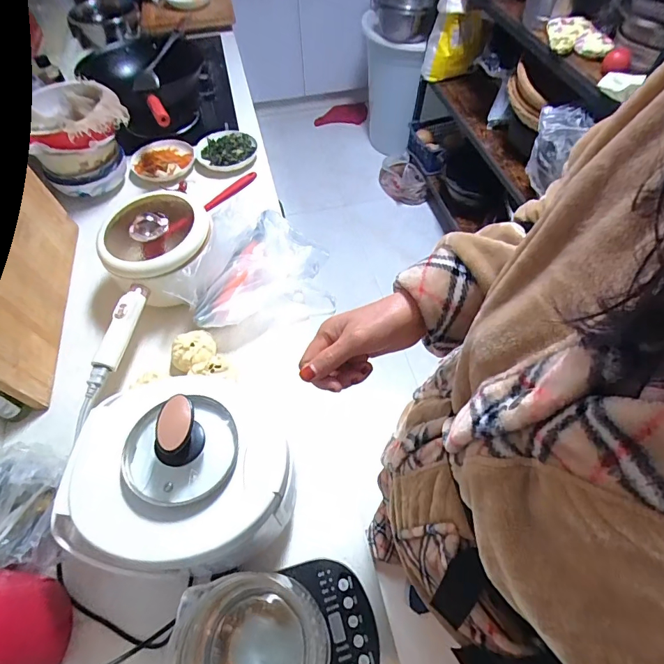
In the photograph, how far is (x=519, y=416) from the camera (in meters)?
0.242

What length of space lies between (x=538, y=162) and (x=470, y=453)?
1.305m

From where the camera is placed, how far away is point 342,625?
0.557 m

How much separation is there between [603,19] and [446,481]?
5.776 ft

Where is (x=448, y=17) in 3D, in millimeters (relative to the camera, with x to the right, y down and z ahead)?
(442, -1192, 1569)

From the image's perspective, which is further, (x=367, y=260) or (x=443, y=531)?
(x=367, y=260)

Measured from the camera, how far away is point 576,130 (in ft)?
3.854

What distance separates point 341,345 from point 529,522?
0.655ft

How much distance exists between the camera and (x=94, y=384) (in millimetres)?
693

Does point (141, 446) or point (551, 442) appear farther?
point (141, 446)

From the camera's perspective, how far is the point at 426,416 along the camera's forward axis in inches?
18.74

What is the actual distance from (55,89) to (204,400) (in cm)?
98.0

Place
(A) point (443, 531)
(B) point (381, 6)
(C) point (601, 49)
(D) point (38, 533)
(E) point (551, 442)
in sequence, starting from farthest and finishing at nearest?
(B) point (381, 6)
(C) point (601, 49)
(D) point (38, 533)
(A) point (443, 531)
(E) point (551, 442)

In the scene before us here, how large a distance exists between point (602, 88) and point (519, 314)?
1158 millimetres

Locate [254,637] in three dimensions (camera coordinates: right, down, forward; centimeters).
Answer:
(-8.9, 35.2, 47.7)

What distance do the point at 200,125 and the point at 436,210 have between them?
1341 mm

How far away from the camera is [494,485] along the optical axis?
0.893 feet

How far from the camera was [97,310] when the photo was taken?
0.863 meters

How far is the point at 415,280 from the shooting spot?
39.3cm

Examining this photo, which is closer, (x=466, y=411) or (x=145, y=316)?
(x=466, y=411)

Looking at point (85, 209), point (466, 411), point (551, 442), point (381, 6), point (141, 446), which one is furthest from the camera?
point (381, 6)

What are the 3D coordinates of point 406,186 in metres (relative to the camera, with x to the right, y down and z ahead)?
(0.381, -0.745, 2.124)

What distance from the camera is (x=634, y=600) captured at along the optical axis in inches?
7.76
